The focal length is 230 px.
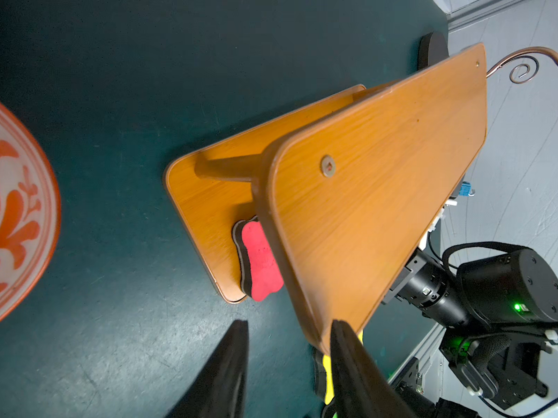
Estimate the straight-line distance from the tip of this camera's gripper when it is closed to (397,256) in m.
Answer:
0.078

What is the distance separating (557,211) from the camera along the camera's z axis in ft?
1.506

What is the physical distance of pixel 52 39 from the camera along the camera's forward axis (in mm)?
144

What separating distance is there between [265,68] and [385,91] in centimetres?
15.8

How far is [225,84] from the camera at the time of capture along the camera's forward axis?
0.211 meters

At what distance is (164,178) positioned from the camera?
0.604 feet

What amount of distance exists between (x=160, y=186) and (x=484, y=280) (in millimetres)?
301

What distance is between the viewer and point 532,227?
492 millimetres

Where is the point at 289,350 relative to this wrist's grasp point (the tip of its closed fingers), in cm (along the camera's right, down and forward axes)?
(0.8, 11.3, 19.1)

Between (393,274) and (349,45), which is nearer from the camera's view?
(393,274)

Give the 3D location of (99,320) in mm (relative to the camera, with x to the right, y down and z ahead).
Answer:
(-125, 73, 172)

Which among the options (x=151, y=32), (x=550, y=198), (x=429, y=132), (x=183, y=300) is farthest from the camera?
(x=550, y=198)

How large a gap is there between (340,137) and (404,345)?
0.559 m

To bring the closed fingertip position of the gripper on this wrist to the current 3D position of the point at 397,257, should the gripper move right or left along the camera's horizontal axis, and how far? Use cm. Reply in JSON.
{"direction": "right", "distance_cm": 6.4}

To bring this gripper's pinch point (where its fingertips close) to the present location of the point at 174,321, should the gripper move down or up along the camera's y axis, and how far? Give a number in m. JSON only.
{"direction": "down", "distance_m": 0.040}

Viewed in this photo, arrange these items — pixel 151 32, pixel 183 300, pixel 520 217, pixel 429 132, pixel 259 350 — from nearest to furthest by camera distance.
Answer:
pixel 429 132
pixel 151 32
pixel 183 300
pixel 259 350
pixel 520 217

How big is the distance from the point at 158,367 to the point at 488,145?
728 millimetres

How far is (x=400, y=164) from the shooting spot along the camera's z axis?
5.10 inches

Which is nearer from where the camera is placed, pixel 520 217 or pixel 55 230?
pixel 55 230

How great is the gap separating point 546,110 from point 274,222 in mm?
695

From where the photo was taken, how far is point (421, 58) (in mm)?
431

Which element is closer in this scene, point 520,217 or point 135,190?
point 135,190

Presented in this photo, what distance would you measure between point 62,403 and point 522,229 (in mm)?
777

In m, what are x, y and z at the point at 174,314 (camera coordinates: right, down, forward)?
(-0.086, 0.081, 0.202)

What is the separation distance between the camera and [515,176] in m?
0.499

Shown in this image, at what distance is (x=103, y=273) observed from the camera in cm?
17.1

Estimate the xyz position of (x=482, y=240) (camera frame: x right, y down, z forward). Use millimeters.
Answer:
(510, 73, 563)
